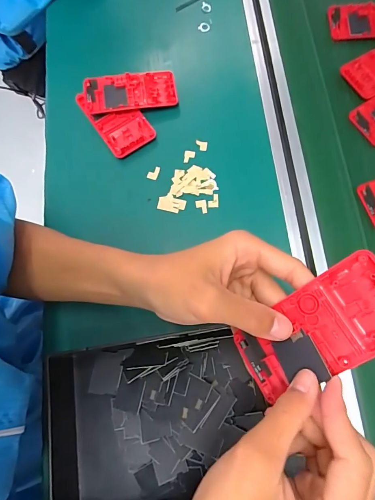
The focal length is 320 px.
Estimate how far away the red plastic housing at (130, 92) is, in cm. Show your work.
Endpoints: (84, 96), (175, 87)
Real size: about 12.4 cm
Size in pixels = sqrt((175 - 84)^2 + (96 - 87)^2) = 91 px
Distance = focal length * real size / size in pixels = 320 * 12.4 / 91 = 43.6 cm
